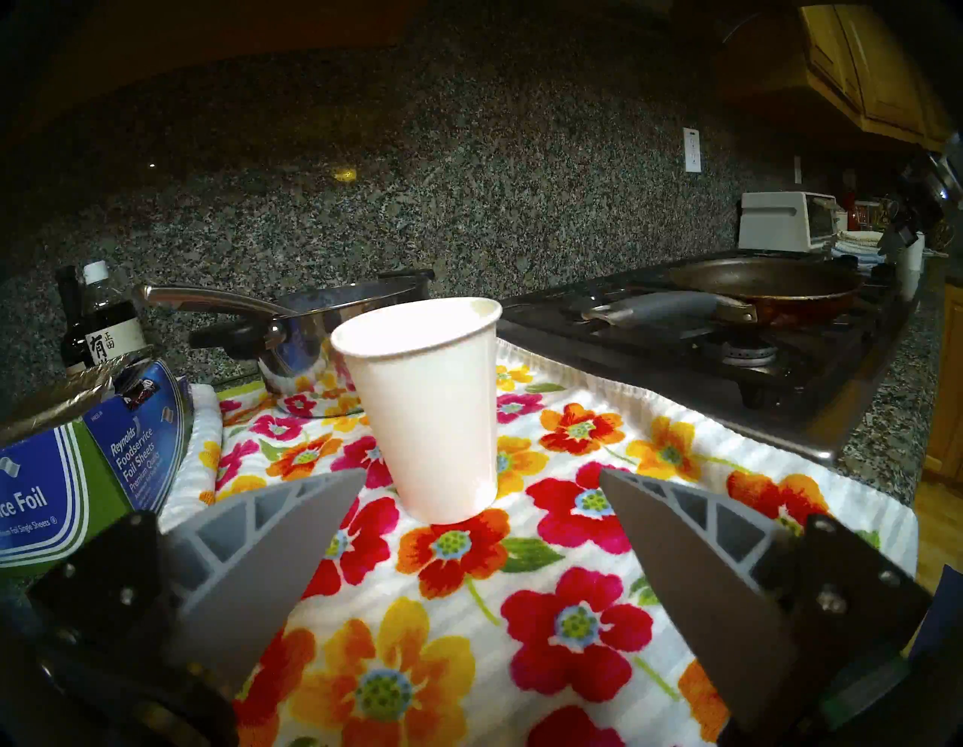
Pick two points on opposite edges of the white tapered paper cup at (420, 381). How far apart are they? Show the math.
Real size ≈ 12.7 cm
Edges: (415, 302), (429, 525)
Size in pixels = √((429 − 415)² + (525 − 302)²) = 223 px
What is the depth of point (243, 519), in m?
0.076
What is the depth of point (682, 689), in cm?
9.5
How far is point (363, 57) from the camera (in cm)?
47.5
